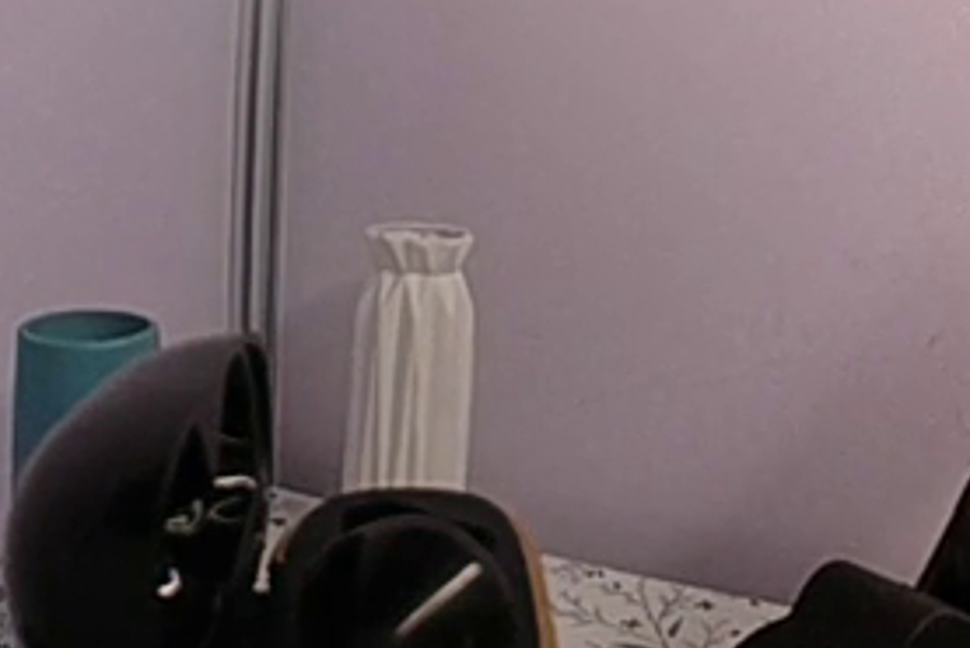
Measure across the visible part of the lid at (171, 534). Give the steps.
Actual size ≈ 1.8 cm
Opposite edges: (16, 504), (257, 552)
Apparent size = √((257 − 16)² + (552 − 504)²) = 246 px
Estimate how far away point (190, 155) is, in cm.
91.9
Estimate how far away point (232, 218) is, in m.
0.979
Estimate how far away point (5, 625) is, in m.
0.682
